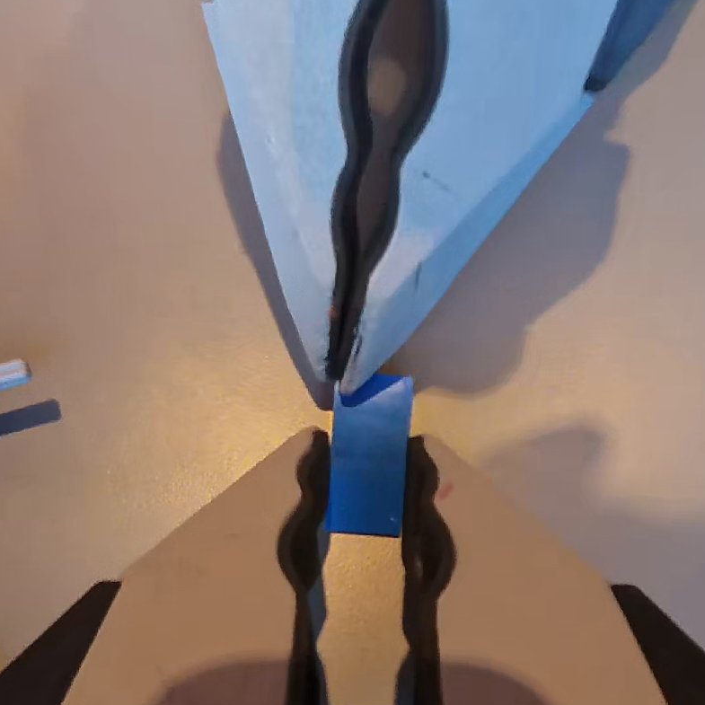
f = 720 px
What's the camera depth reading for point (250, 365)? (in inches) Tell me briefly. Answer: Estimated at 6.4in.
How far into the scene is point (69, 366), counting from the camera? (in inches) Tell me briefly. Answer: 6.3in, roughly.
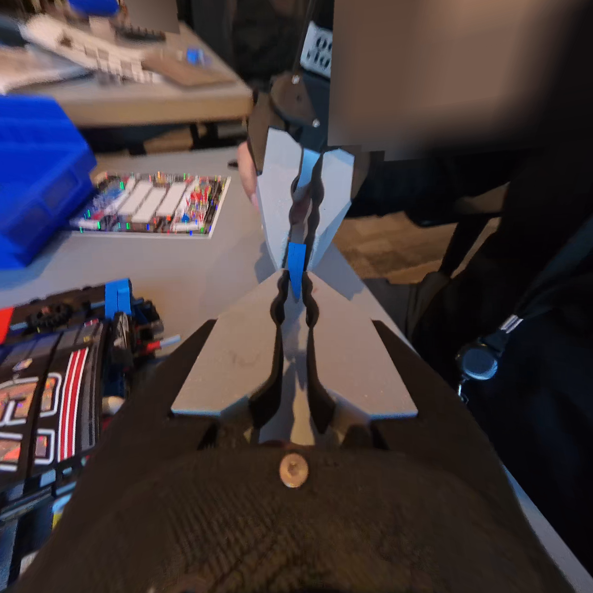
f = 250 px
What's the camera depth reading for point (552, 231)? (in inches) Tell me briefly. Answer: Estimated at 7.7in.
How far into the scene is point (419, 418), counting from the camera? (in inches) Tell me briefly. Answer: 2.5in, roughly.
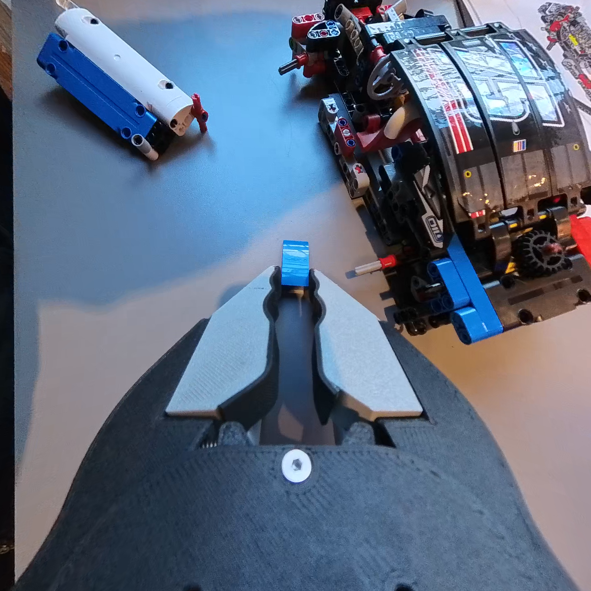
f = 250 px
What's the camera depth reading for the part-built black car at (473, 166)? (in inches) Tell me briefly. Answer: Estimated at 4.1in.
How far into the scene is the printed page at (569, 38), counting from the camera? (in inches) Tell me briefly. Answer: 8.6in, roughly.
